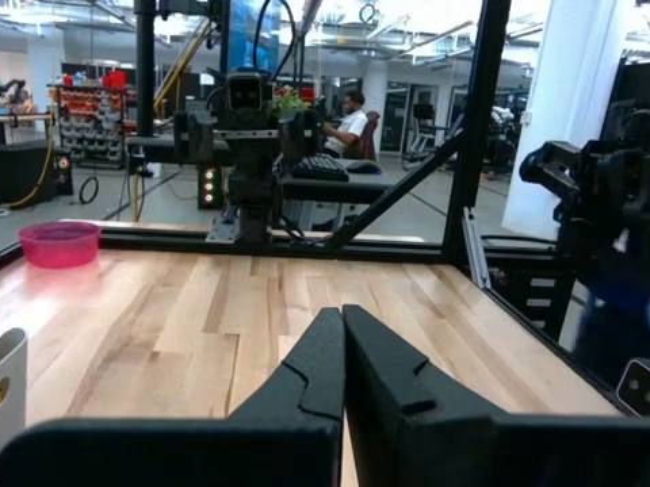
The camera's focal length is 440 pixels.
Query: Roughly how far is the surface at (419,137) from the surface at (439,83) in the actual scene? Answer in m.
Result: 0.59
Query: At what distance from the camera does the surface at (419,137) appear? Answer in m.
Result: 4.76
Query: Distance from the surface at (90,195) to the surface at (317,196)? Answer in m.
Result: 4.06
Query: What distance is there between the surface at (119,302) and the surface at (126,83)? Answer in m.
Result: 4.88
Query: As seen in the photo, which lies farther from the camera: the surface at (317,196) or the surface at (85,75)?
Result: surface at (85,75)
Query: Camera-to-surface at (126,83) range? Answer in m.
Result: 4.65
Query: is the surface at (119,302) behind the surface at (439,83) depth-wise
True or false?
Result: false
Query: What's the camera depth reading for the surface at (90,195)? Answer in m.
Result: 4.43
